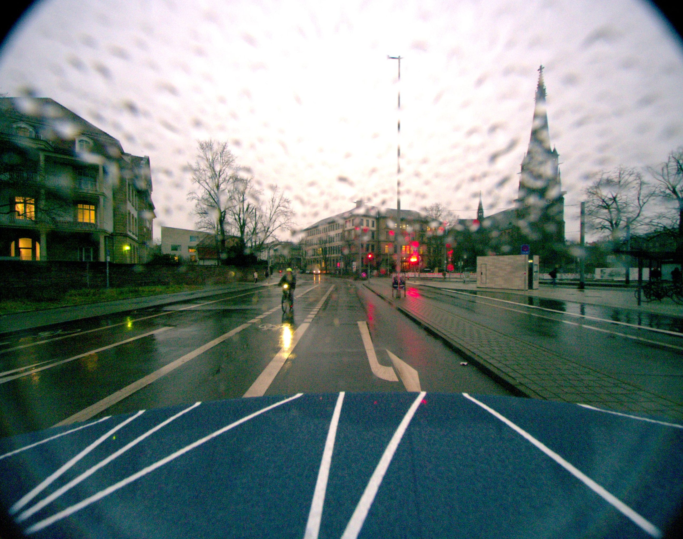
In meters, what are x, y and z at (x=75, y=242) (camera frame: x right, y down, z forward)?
(-32.18, -3.61, 28.82)

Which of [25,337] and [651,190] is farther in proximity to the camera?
[651,190]

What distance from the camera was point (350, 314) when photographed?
30.0 feet

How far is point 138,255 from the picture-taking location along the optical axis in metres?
40.0

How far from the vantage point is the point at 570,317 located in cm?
871

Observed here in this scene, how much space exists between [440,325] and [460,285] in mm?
20383

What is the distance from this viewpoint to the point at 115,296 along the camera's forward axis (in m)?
14.0

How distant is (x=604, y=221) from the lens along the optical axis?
41730mm

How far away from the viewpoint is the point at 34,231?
27.1 m

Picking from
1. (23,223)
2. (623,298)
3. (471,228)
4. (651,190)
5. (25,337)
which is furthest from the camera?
(471,228)

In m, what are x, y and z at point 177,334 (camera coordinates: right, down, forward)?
(-4.69, 1.75, 6.80)

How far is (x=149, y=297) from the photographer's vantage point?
573 inches

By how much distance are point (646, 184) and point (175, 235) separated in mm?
113632

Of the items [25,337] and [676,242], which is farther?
[676,242]

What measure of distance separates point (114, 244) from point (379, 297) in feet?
118

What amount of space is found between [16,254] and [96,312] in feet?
105

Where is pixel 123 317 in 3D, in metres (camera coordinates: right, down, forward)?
(-8.88, 1.81, 9.72)

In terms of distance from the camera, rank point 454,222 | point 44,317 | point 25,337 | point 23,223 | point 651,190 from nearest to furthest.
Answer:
1. point 25,337
2. point 44,317
3. point 23,223
4. point 651,190
5. point 454,222

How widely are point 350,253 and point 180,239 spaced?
5551cm

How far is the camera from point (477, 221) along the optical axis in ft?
229

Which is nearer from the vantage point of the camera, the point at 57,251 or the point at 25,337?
the point at 25,337

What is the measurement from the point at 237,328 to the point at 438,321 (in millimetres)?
6027

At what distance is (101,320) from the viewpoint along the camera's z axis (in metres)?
8.84
